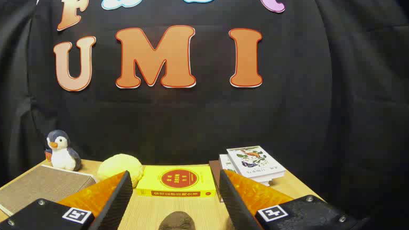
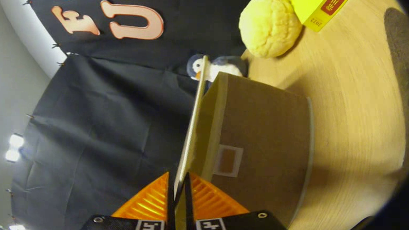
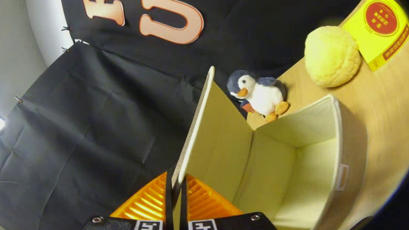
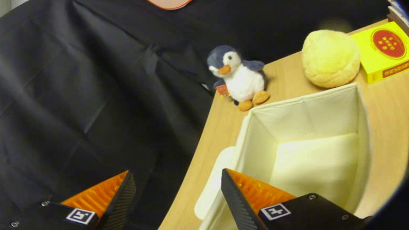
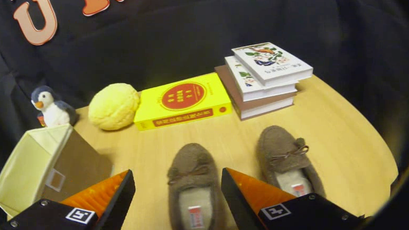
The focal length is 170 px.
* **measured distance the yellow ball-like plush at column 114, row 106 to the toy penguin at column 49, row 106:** 29 centimetres
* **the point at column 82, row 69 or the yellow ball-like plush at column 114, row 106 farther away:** The point at column 82, row 69
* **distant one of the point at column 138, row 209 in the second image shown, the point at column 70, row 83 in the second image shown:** The point at column 70, row 83 in the second image shown
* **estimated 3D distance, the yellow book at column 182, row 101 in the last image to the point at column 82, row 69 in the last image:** 52 centimetres
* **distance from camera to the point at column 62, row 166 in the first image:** 48 centimetres
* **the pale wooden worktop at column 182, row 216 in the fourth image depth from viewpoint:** 40 centimetres
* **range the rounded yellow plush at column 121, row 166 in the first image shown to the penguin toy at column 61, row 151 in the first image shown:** 28 centimetres
